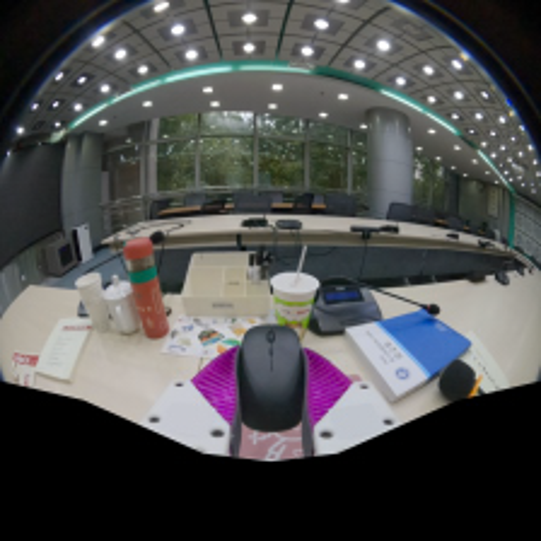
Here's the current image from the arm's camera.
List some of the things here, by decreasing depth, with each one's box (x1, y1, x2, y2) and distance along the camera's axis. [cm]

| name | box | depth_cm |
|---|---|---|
| black conference microphone | [350, 225, 399, 239] | 157.1 |
| beige storage box | [181, 251, 270, 316] | 54.2 |
| black conference microphone | [150, 229, 164, 246] | 44.5 |
| sticker sheet | [162, 316, 263, 357] | 44.0 |
| black conference microphone | [362, 285, 440, 316] | 42.2 |
| white paper cup | [270, 273, 319, 338] | 37.2 |
| white lidded mug | [104, 275, 140, 333] | 36.8 |
| red bottle | [123, 239, 169, 338] | 34.9 |
| blue and white book | [345, 309, 471, 401] | 34.1 |

